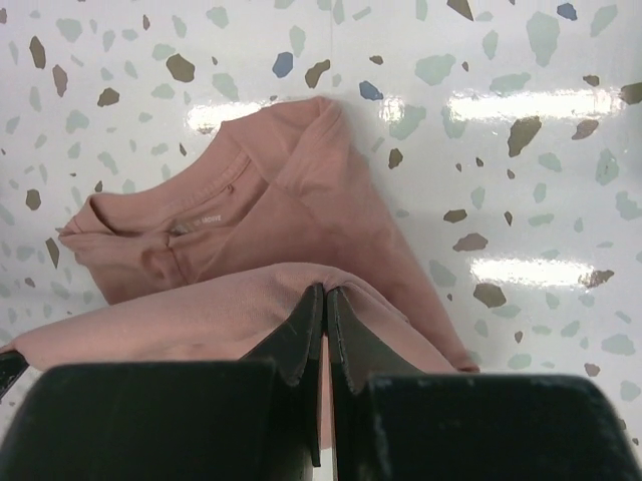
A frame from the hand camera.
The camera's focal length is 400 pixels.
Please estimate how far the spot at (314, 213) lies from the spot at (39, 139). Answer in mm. 225
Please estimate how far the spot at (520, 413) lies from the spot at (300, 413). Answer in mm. 26
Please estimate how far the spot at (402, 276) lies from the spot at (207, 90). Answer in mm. 175
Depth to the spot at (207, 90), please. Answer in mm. 258
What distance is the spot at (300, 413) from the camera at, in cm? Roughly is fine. 5
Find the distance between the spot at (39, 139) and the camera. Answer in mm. 297
